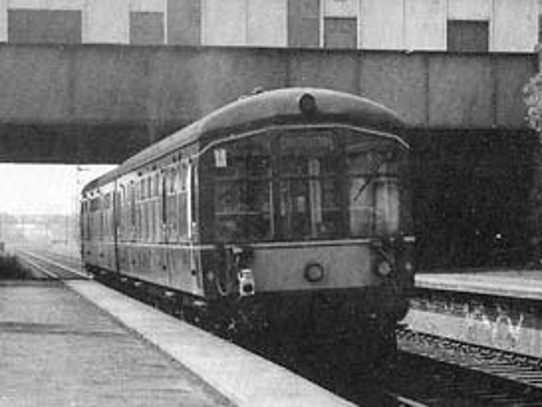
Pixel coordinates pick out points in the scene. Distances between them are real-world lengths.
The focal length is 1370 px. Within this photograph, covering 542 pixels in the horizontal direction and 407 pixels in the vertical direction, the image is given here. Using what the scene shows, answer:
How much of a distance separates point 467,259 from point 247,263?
66.2 ft

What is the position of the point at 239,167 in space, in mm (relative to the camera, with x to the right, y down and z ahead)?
(-338, -385, 14816)

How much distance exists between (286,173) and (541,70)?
15.2 metres

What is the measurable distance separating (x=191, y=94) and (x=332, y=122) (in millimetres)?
16131

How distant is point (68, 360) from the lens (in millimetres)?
14082

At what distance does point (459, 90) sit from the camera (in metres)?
31.1

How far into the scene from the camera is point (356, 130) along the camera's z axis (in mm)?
14810

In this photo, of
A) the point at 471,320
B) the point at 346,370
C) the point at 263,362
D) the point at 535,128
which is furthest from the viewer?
the point at 535,128

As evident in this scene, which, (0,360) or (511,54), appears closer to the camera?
(0,360)

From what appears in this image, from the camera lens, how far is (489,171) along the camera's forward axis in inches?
1340

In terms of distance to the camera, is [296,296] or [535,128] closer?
[296,296]

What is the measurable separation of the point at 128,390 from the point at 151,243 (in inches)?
328

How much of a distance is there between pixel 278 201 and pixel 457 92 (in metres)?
17.2

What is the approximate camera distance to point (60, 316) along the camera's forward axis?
67.7 feet

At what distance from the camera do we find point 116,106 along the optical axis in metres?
30.7

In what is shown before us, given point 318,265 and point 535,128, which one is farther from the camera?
point 535,128

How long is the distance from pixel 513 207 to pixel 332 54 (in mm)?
6409

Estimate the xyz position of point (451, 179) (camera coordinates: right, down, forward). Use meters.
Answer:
(4.53, -0.59, 34.20)

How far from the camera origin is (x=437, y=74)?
102ft

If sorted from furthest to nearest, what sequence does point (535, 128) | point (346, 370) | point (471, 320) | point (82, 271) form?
point (82, 271)
point (535, 128)
point (471, 320)
point (346, 370)

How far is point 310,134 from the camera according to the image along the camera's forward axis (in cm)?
1475

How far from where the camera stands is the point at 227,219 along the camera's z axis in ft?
48.3

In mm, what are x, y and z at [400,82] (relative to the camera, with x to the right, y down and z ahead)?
(2929, -2755, 31044)
